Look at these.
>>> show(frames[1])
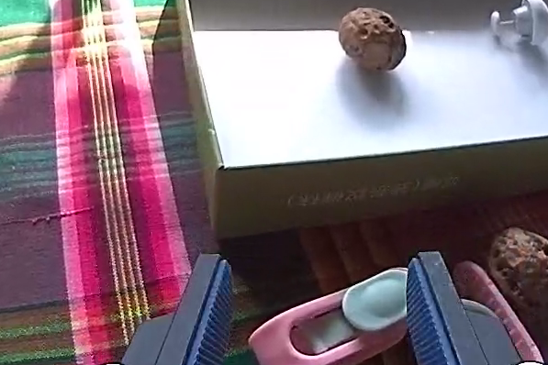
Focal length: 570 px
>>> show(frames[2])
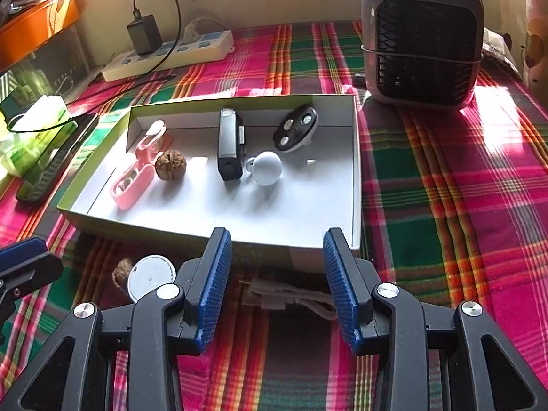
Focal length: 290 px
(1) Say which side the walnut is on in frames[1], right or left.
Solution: right
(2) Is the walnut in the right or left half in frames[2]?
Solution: left
